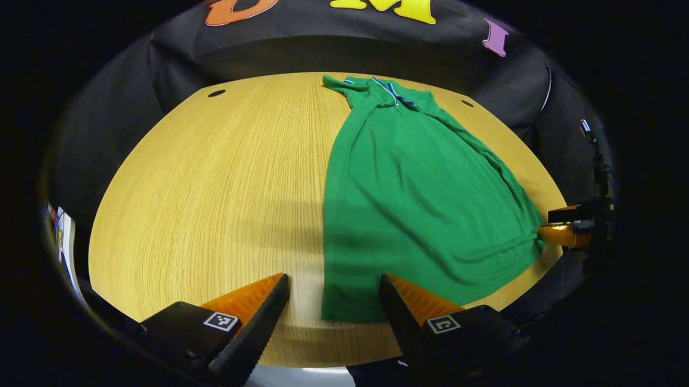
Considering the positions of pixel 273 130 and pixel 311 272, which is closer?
pixel 311 272

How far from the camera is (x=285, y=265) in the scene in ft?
0.434

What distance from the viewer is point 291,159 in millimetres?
201

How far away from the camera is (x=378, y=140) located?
23.0cm

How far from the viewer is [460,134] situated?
276 mm

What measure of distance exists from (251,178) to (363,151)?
142mm

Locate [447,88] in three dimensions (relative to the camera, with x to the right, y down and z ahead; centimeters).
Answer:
(40.3, -46.8, 47.1)

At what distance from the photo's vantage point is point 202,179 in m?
0.173

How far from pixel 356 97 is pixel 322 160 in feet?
0.701

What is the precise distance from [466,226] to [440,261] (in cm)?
6.4

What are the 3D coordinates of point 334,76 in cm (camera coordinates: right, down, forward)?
(-2.9, -40.1, 41.3)

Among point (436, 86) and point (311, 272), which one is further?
point (436, 86)

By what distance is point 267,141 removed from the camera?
0.219 meters

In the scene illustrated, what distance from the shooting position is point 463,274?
131 mm

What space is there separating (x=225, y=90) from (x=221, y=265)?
0.562 metres

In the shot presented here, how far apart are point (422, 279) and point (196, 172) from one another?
12.22 inches

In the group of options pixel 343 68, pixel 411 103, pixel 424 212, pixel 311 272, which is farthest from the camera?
pixel 343 68

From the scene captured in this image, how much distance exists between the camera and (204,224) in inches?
5.55

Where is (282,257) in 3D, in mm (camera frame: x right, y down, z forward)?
(-55, 64, 136)

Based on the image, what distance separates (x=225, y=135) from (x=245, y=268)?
239 millimetres

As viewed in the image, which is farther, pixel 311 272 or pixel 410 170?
pixel 410 170

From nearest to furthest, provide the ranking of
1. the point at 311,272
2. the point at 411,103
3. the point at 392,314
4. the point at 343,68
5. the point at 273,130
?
the point at 392,314 < the point at 311,272 < the point at 273,130 < the point at 411,103 < the point at 343,68

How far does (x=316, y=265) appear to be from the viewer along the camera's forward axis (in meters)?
0.136
